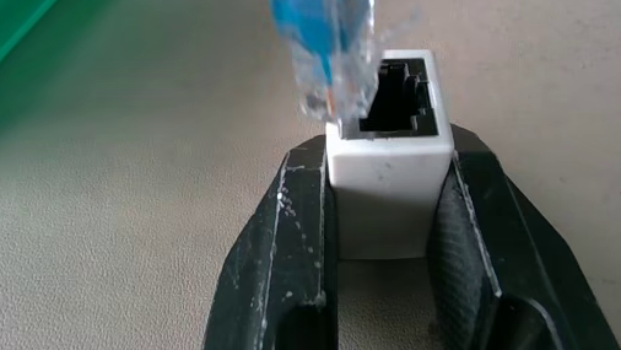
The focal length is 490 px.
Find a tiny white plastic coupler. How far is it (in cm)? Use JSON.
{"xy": [382, 152], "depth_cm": 7.0}
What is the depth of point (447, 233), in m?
0.07
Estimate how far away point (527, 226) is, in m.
0.06
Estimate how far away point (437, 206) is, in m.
0.08
